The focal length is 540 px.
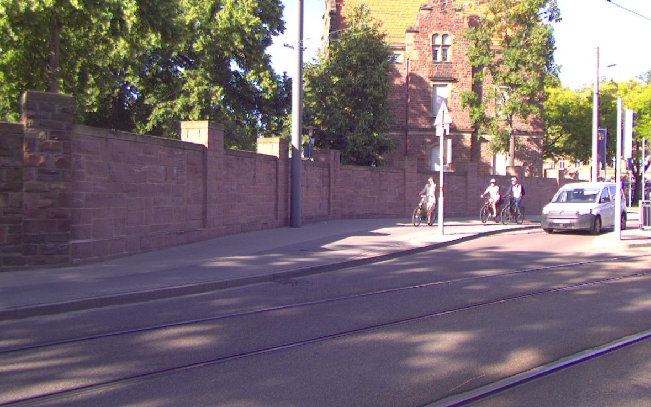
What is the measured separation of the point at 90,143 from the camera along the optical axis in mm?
9345

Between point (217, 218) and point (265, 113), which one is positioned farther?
point (265, 113)

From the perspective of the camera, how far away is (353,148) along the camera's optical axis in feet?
82.4

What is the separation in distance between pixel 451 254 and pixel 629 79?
184 feet

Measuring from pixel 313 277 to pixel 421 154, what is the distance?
117 ft

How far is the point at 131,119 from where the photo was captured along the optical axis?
136ft

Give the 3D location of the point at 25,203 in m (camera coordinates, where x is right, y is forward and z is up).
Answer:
(-4.84, 8.54, -0.01)

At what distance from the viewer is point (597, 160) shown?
4361 centimetres

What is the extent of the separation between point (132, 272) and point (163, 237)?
9.97 ft

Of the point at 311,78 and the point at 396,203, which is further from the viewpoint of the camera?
the point at 311,78

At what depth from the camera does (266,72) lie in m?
31.9

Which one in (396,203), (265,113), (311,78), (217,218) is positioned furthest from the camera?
(265,113)

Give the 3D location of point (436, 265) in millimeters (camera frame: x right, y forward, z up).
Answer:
(2116, 10556, -1138)

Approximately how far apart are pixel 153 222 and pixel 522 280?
23.3 ft

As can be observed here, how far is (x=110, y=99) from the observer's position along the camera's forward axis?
35.1 metres

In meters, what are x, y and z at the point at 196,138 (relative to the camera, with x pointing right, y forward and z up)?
(-3.09, 12.77, 1.49)

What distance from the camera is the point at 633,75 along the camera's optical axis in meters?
61.5

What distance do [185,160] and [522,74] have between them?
129 feet

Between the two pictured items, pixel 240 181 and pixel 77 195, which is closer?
pixel 77 195

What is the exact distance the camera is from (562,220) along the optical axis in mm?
19714

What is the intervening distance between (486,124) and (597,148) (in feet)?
33.6

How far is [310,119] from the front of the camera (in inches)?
1017

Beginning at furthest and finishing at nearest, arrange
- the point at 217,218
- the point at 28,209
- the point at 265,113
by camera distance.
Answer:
the point at 265,113 → the point at 217,218 → the point at 28,209
